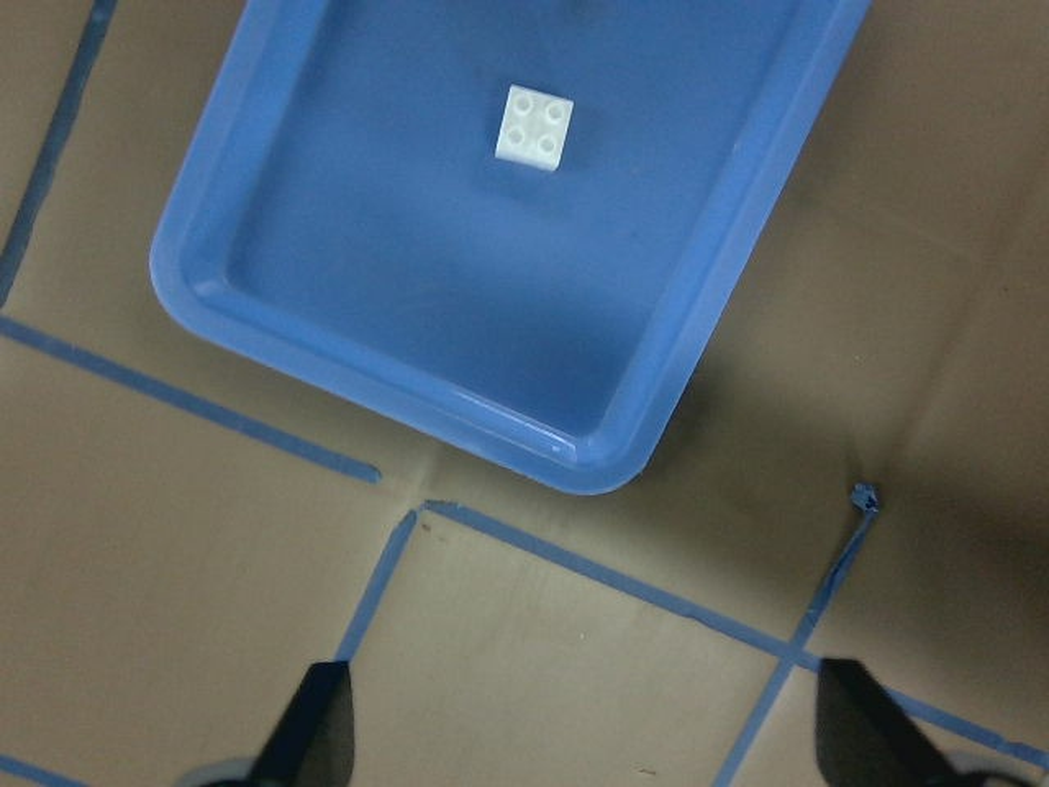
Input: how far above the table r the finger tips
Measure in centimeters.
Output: 27.7 cm.
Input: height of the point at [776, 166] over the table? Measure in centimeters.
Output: 2.9 cm.
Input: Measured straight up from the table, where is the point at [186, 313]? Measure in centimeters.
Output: 4.3 cm.
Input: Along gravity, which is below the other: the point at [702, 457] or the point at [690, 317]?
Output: The point at [702, 457].
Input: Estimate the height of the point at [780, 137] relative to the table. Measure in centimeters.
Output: 2.6 cm.
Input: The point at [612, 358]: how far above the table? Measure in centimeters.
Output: 0.0 cm.
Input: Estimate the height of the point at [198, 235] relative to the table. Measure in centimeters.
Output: 3.1 cm.
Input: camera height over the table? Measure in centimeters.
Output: 42.4 cm.
